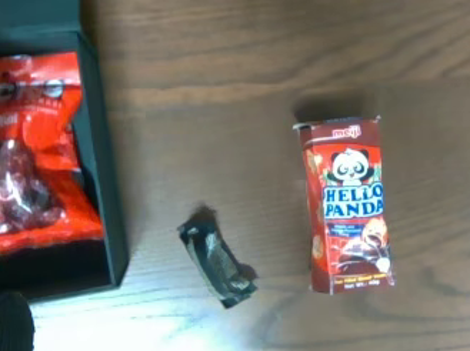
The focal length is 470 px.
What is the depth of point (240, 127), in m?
0.413
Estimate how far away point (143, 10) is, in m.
0.399
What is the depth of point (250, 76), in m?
0.415
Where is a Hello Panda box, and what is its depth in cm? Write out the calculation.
Location: (340, 141)
Edges: (336, 121), (354, 288)
Apparent size = √((354 - 336)² + (288 - 121)²) = 168 px
Actual size ≈ 14.0 cm
Distance from the camera = focal length · actual size / apparent size = 470 · 14.0 / 168 = 39.2 cm
